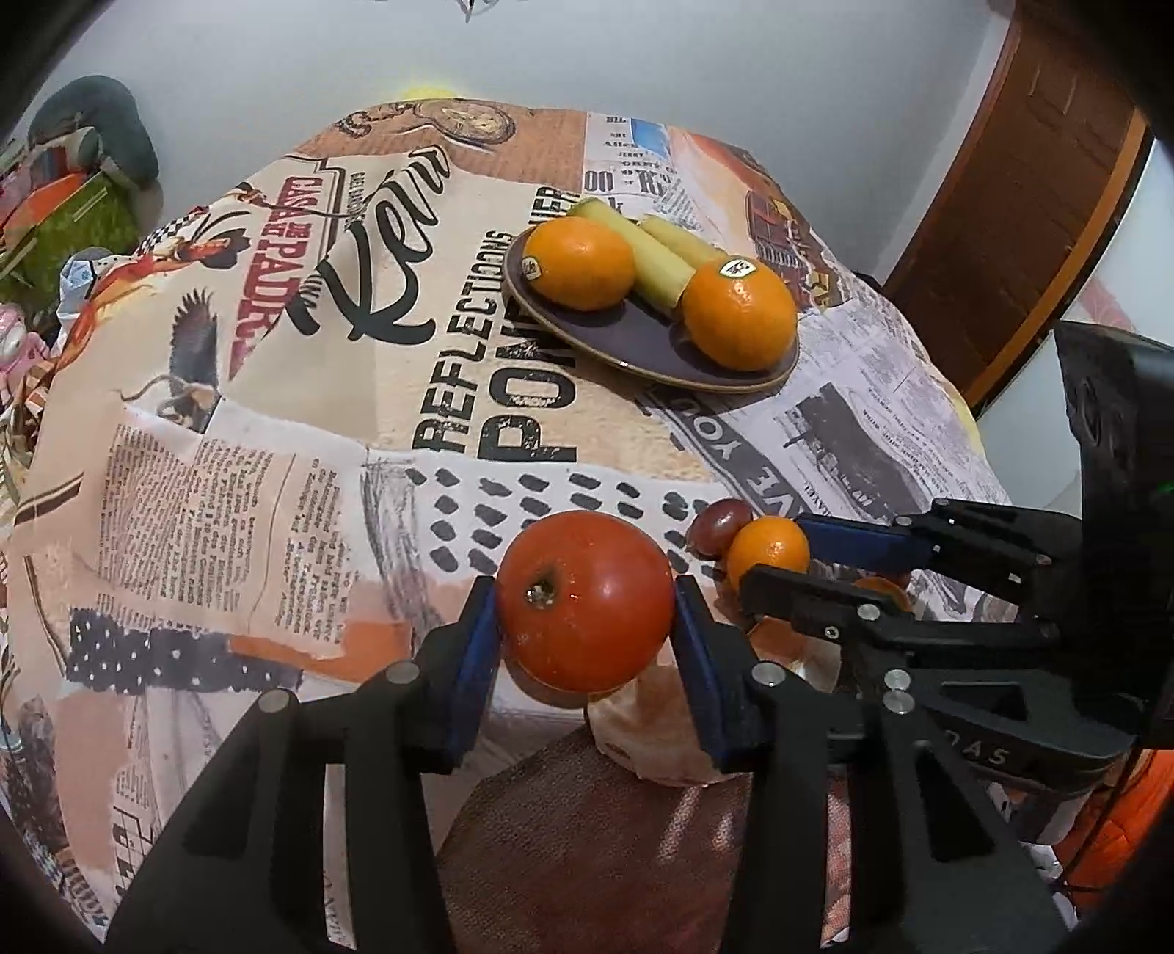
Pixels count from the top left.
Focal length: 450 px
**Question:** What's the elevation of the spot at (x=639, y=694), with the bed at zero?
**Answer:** 1.6cm

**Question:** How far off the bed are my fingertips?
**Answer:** 2.3cm

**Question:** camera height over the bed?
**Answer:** 14.6cm

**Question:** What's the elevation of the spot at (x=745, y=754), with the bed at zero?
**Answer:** 7.5cm

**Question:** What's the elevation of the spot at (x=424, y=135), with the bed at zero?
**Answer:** 4.4cm

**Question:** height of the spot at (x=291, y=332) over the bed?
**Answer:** 1.9cm

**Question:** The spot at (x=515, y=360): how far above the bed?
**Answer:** 0.0cm

